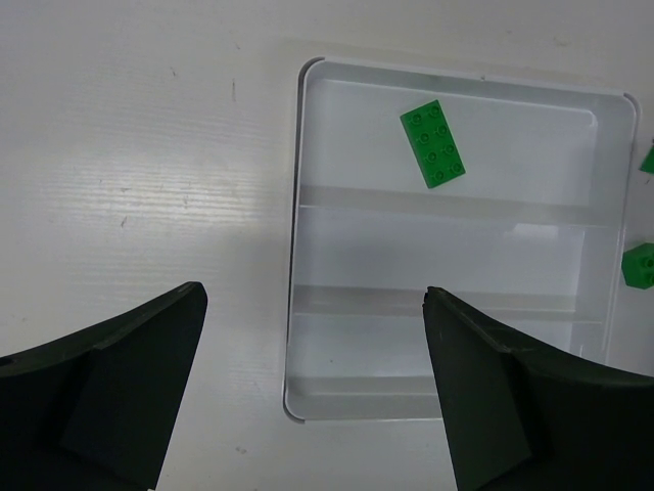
Q1. Which way should the green brick at (637, 260) slide to reach the nearer side edge of the photo, left or right?
A1. right

Q2. Which side of the longer green lego at (425, 123) would I tap, right or left as seen in the image, to move it farther from the green brick at (637, 260)?
A2. right

Q3. With a gradient filter shading the upper part of the frame, which of the longer green lego at (425, 123) or the green brick at (637, 260) receives heavier shading?
A3. the longer green lego

